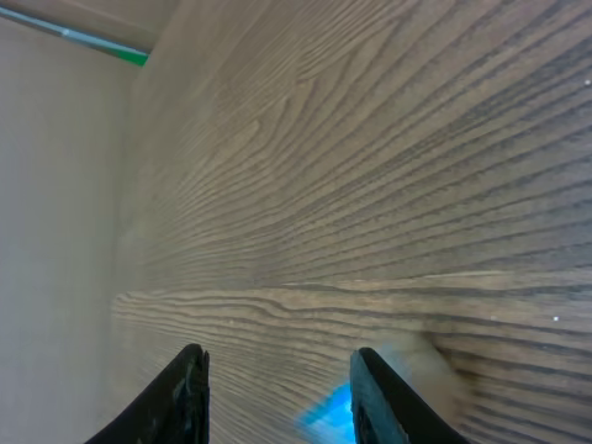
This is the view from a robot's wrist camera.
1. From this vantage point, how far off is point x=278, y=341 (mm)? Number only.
237
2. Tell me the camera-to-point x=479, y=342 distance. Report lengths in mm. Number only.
137
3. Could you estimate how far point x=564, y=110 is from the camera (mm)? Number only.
123
